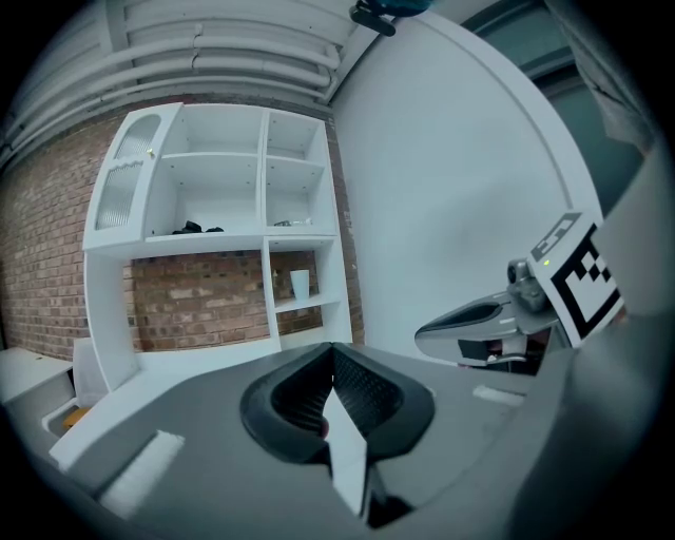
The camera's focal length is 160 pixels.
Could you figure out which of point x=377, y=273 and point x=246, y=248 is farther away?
Point x=377, y=273.
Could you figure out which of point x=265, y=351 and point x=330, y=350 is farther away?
Point x=265, y=351.
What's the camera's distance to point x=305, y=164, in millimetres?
609 mm.
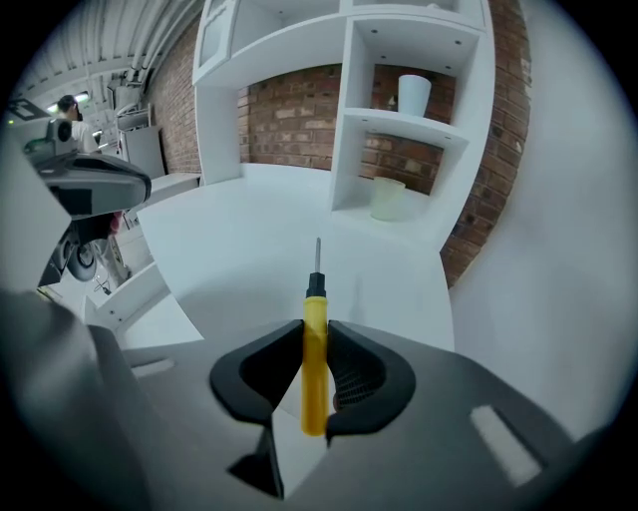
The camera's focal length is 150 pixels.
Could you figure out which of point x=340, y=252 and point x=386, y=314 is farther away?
Point x=340, y=252.
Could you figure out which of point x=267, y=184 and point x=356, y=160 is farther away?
Point x=267, y=184.
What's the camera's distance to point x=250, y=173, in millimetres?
761 mm.
